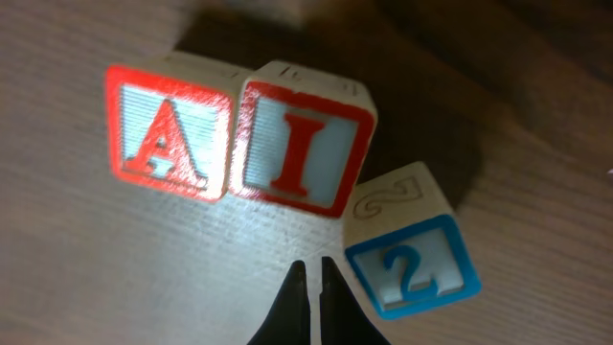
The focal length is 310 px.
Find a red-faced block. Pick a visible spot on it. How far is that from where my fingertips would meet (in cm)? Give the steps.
Where the fingertips would meet: pixel (302, 285), depth ≈ 9.5 cm
Red-faced block: pixel (173, 92), depth ≈ 6.8 cm
Forward = object depth - fingertip depth = 6.8 - 9.5 = -2.7 cm
Right of the fingertips ≈ -2.8 cm
Down from the fingertips ≈ -5.2 cm
Total distance = √(forward² + right² + down²) = √((-2.7)² + (-2.8)² + (-5.2)²) = 6.5 cm
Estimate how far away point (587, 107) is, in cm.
8.9
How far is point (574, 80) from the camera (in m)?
0.09
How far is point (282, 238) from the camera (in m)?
0.12
